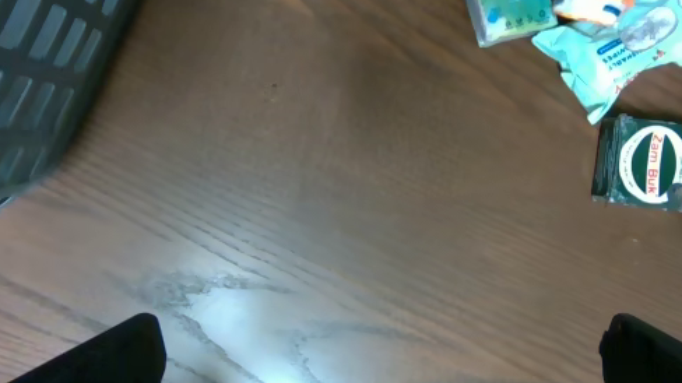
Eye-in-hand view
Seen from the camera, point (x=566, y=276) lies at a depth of 33.0 centimetres.
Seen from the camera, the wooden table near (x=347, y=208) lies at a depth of 32.2 centimetres.
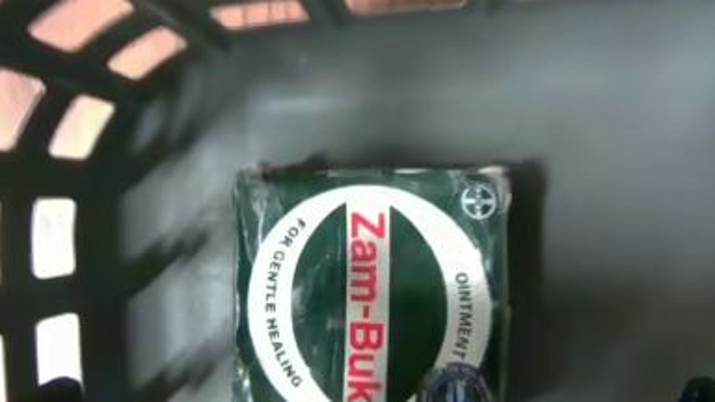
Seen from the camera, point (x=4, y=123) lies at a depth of 12.6 centimetres.
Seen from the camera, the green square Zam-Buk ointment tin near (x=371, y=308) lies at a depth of 13.4 centimetres.
